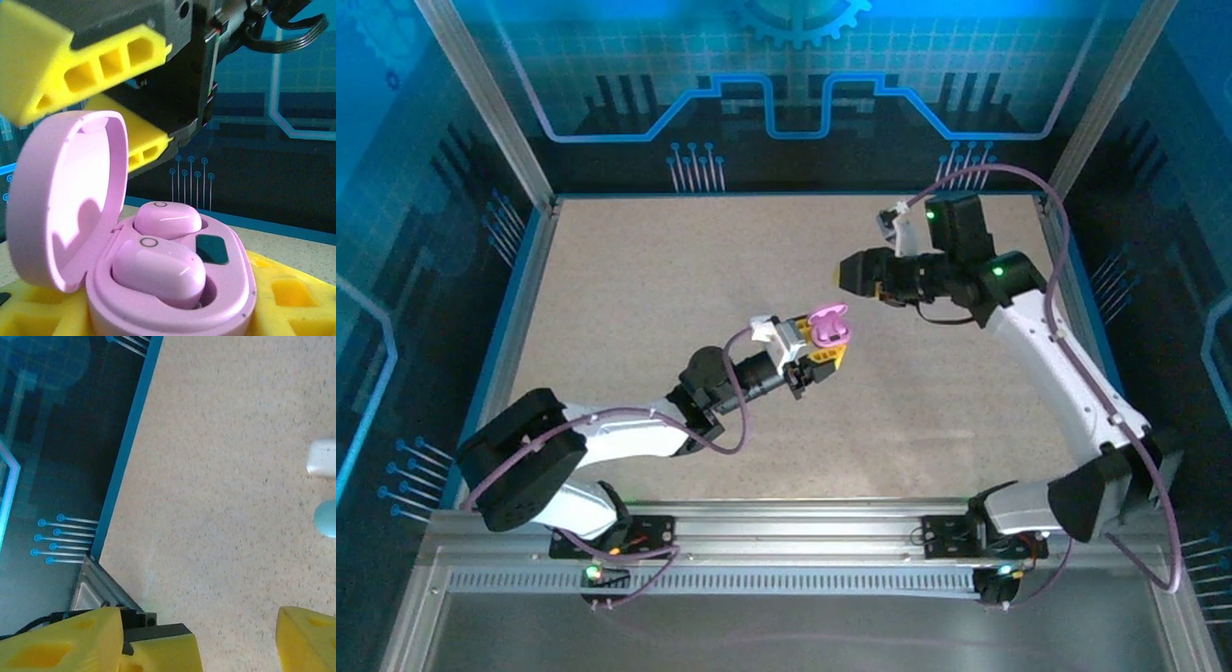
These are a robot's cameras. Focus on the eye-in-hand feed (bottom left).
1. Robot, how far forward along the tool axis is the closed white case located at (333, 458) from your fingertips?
The closed white case located at (333, 458) is 27.1 cm ahead.
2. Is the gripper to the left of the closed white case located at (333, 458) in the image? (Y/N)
Y
